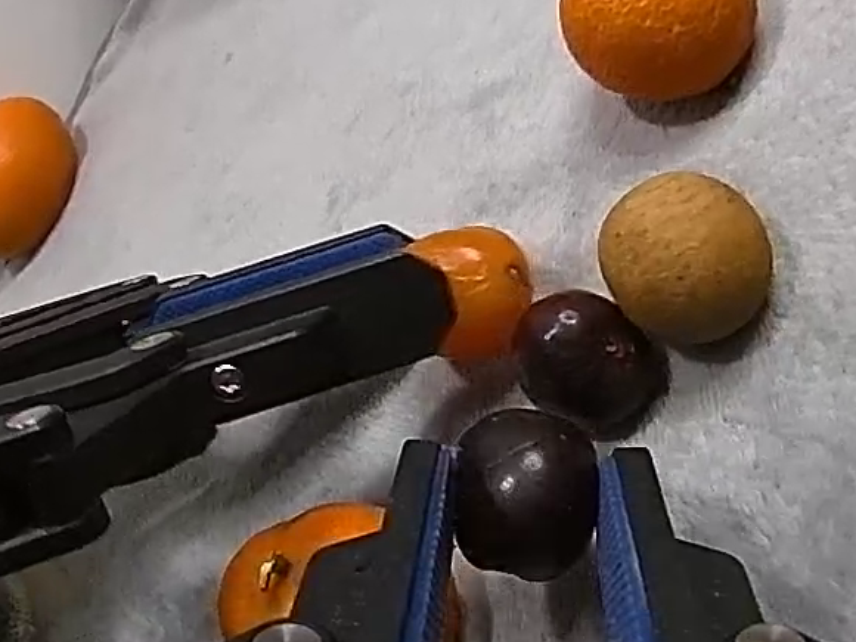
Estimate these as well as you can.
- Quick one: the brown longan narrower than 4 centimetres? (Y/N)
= Y
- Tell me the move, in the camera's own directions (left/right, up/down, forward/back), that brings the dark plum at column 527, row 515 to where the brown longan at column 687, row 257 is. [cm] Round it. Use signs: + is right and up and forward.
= [2, 4, 1]
